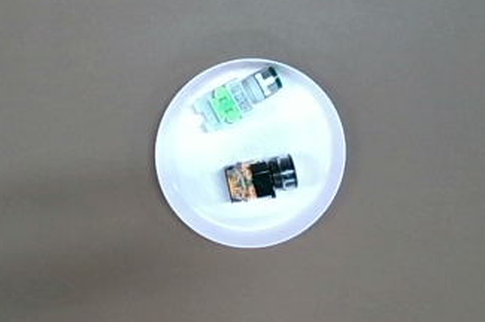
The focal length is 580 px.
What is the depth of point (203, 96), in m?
0.55
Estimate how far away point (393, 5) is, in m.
0.56
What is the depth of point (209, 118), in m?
0.55
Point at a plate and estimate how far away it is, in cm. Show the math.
Location: (299, 124)
Endpoints: (155, 152), (345, 152)
Size in pixels = 345 - 155 = 190 px
True size ≈ 18.5 cm
Distance from the camera = focal length × true size / size in pixels = 580 × 18.5 / 190 = 56.5 cm
